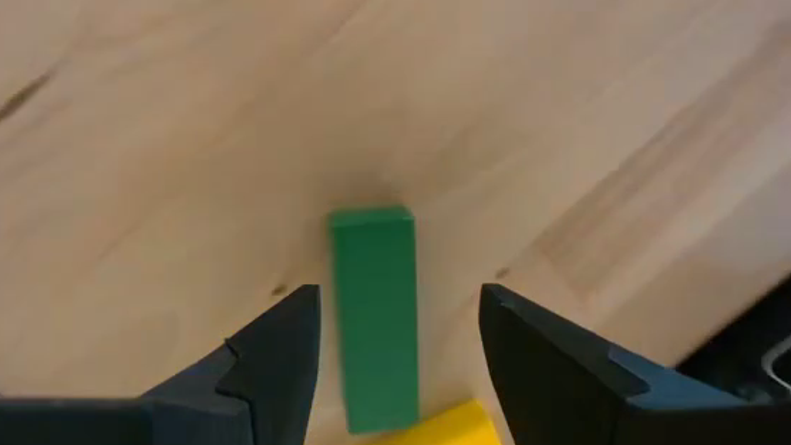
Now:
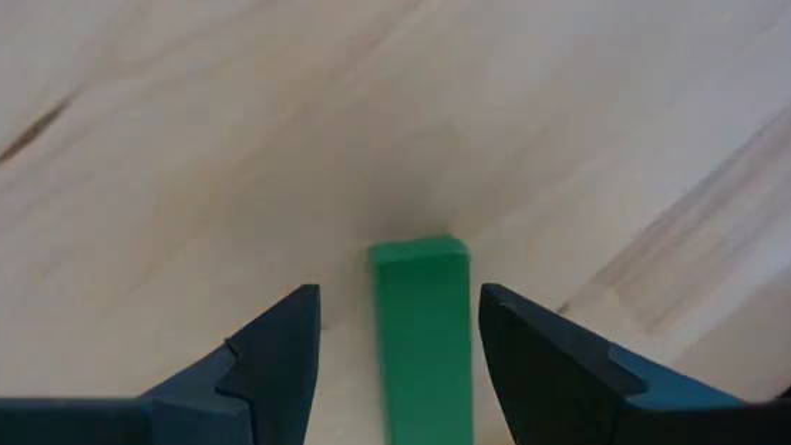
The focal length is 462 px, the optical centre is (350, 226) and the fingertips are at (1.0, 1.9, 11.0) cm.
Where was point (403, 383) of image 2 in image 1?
[354, 334]
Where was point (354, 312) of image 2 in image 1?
[313, 269]
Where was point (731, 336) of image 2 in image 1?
[653, 300]
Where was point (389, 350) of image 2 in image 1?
[342, 304]
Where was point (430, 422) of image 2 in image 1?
[379, 372]
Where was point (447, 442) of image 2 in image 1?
[394, 390]
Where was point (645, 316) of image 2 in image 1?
[576, 283]
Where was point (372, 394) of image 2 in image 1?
[329, 347]
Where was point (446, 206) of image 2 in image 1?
[395, 178]
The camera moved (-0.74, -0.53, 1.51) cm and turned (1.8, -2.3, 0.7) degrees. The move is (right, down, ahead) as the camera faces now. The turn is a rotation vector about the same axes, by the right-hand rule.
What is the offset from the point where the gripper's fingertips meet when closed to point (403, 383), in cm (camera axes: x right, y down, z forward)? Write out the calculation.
Same point in image 1: (354, 334)
Lens distortion: small
Corrected for the turn = (354, 334) rotated by (-1.8, 2.3, -0.7) degrees = (374, 349)
Disparity in y = 349 - 383 = -34 px
Pixels from centre = 349 - 226 = 123 px
Depth = (focal length * move down - pixels from centre * move ahead) / disparity = (462 * (-0.53) - 123 * 1.51) / (-34) = (-244.86 - 185.73) / (-34) = -430.59 / (-34) = 12.7 cm
Right of the camera = (x - centre x) * depth / focal length = (403 - 350) * 12.7 / 462 = 1.5 cm
Down from the camera = (y - centre y) * depth / focal length = (383 - 226) * 12.7 / 462 = 4.3 cm
Offset = (right, down, depth) - fingertips = (1.5, 4.3, 12.7) - (1.0, 1.9, 11.0) = (0.5, 2.4, 1.7) cm
Between the fingers? no
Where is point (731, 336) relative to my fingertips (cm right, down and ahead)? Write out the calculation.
Same point in image 1: (653, 300)
Lens distortion: small
Corrected for the turn = (653, 300) rotated by (-1.8, 2.3, -0.7) degrees = (683, 313)
Disparity in x = 683 - 731 = -48 px
Pixels from centre = 683 - 350 = 333 px
Depth = (focal length * move right - pixels from centre * move ahead) / disparity = (462 * (-0.74) - 333 * 1.51) / (-48) = (-341.88 - 502.83) / (-48) = -844.71 / (-48) = 17.6 cm
Right of the camera ~ 14.8 cm
Down from the camera ~ 4.3 cm
Offset = (right, down, depth) - fingertips = (14.8, 4.3, 17.6) - (1.0, 1.9, 11.0) = (13.8, 2.4, 6.6) cm
Between the fingers? no
